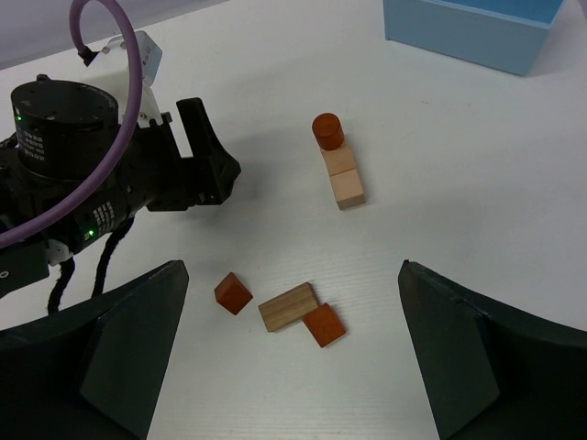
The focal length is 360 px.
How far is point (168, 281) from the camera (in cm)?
13.0
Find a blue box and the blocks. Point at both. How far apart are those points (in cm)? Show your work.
Blue box: pixel (468, 37), depth ≈ 37.4 cm
Blocks: pixel (346, 188), depth ≈ 37.2 cm
Gap in the image plane ≈ 20.5 cm
Depth gap = 37.4 - 37.2 = 0.2 cm
Total distance = √(gap in the image plane² + depth gap²) = √(20.5² + 0.2²) = 20.5 cm
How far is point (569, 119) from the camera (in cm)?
35.9
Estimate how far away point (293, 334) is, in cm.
37.4
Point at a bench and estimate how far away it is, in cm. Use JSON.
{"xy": [477, 211], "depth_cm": 35.9}
